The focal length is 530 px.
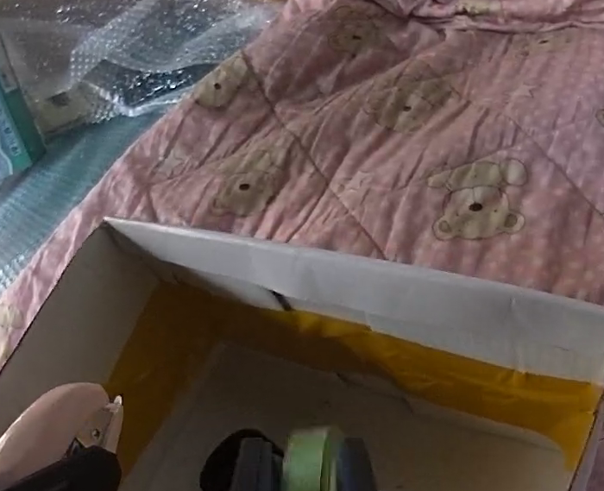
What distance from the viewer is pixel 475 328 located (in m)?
0.155

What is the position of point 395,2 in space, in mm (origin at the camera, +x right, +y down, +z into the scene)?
(86, -229, 455)

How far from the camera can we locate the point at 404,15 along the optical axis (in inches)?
17.86

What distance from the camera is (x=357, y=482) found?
9.4 centimetres

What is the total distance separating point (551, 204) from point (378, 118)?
0.495ft

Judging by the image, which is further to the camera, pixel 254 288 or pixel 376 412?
pixel 376 412

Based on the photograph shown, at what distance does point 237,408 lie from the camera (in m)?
0.287

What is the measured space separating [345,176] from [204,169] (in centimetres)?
11.9

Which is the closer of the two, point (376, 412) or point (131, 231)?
point (131, 231)

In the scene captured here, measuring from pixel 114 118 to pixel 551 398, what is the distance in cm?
62.9

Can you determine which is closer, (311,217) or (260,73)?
(311,217)

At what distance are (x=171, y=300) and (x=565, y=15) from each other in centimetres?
36.6

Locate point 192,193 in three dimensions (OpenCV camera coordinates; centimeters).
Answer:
(-8.3, -4.0, 40.0)

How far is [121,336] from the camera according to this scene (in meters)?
0.257

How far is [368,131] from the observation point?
38.5cm

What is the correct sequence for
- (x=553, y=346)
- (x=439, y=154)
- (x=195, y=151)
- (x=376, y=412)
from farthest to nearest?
(x=195, y=151) → (x=439, y=154) → (x=376, y=412) → (x=553, y=346)

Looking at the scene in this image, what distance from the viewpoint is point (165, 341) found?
281 mm

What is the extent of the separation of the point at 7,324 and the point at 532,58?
48.1 cm

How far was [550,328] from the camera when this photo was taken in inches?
5.28

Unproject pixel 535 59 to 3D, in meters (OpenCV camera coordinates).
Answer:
(0.177, -0.147, 0.364)

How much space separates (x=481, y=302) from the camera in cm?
14.3

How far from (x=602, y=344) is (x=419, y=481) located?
0.131 m

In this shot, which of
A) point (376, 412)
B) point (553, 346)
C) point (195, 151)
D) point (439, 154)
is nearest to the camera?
point (553, 346)
